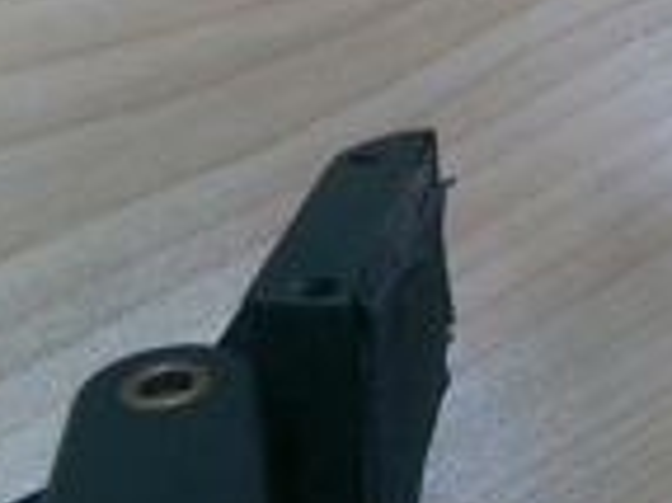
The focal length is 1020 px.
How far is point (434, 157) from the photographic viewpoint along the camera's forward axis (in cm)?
10.7

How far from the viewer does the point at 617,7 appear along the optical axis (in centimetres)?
17.3

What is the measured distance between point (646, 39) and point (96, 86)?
0.09 m

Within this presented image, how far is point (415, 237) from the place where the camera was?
9.4 cm

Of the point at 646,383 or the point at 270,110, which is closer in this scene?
the point at 646,383

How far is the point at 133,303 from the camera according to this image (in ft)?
0.48

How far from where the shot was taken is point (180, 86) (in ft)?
0.53

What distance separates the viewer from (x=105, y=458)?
0.236ft

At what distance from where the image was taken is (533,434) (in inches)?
5.37

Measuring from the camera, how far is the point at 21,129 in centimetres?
15.8

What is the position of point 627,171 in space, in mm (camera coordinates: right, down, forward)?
(46, -13, 156)

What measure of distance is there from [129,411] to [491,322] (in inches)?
3.01

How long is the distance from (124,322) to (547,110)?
71mm

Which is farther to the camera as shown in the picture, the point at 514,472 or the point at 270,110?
the point at 270,110

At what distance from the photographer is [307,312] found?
8.0 centimetres

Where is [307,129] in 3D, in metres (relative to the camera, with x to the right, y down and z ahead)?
(-0.004, -0.019, 0.159)

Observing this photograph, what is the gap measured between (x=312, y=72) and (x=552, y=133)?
0.04m

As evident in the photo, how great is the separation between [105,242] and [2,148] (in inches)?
0.82

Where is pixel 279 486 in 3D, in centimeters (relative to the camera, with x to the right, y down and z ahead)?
(-0.4, 1.8, 8.0)

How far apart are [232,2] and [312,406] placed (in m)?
0.10
